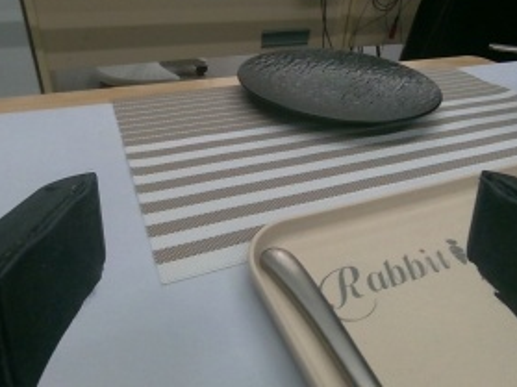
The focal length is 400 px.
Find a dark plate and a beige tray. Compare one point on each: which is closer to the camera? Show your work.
Dark plate: at (338, 86), depth: about 43.7 cm
Beige tray: at (436, 332), depth: about 18.6 cm
Comparison: 18.6 < 43.7
Closer: beige tray
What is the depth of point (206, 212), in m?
0.257
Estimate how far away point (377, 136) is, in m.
0.361
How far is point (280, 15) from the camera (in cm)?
150.0
